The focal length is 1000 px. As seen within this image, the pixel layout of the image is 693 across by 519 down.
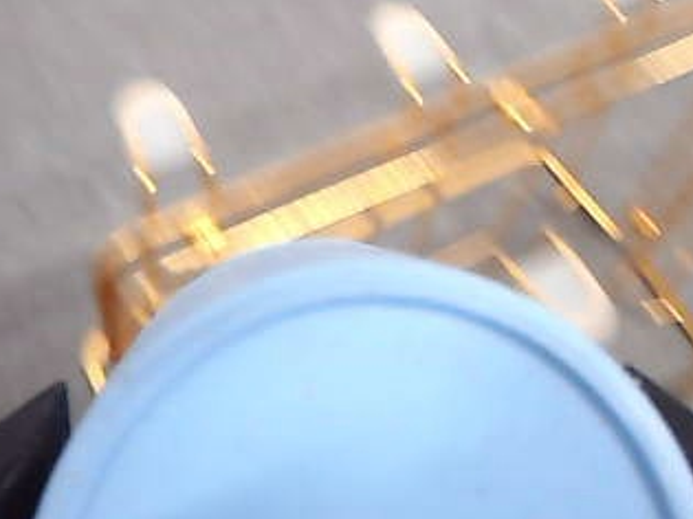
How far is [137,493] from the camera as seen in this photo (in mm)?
87

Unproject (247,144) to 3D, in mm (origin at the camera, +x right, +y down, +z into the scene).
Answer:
(-46, -54, 463)

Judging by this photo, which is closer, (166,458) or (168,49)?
(166,458)

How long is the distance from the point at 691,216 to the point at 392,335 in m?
0.41

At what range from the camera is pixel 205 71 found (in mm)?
482

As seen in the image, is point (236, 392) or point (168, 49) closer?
point (236, 392)

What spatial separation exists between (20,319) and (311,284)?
0.35m

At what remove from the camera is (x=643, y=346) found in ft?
1.41

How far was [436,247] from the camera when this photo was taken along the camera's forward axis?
1.452 feet

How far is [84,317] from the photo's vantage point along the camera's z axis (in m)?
0.41

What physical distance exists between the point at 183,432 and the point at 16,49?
43.2 cm

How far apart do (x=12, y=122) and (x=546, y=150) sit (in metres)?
0.25

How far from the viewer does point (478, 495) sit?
91mm

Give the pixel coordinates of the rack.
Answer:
(496,150)

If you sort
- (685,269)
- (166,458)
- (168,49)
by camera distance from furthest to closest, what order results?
(168,49), (685,269), (166,458)

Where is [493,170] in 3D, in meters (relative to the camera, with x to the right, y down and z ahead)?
(0.069, -0.042, 0.464)

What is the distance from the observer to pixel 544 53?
508 millimetres

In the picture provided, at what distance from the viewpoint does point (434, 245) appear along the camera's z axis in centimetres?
44.3
